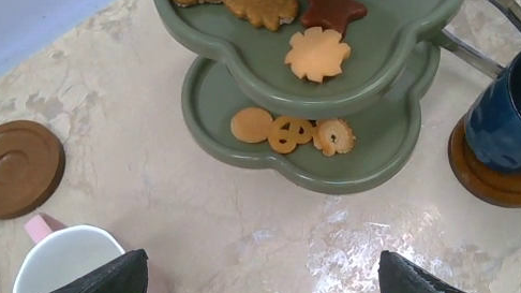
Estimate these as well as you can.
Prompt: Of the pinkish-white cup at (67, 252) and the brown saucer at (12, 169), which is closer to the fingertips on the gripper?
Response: pinkish-white cup

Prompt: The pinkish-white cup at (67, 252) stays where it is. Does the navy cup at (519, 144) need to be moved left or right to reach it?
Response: left

